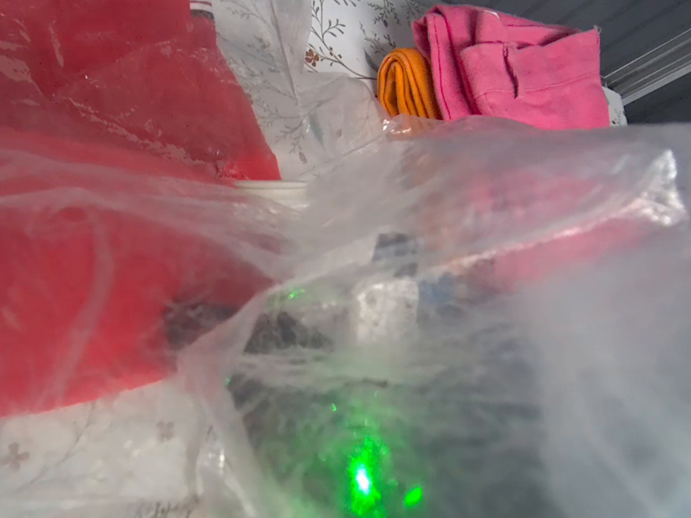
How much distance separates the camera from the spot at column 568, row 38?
about 19.7 inches
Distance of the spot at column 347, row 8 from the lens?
about 17.9 inches
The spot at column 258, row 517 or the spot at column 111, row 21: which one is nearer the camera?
the spot at column 258, row 517
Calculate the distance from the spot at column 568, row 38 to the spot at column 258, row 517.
about 20.7 inches
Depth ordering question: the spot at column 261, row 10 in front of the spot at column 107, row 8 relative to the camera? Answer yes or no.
no
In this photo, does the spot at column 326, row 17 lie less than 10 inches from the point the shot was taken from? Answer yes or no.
no
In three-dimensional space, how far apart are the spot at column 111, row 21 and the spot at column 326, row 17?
about 8.8 inches
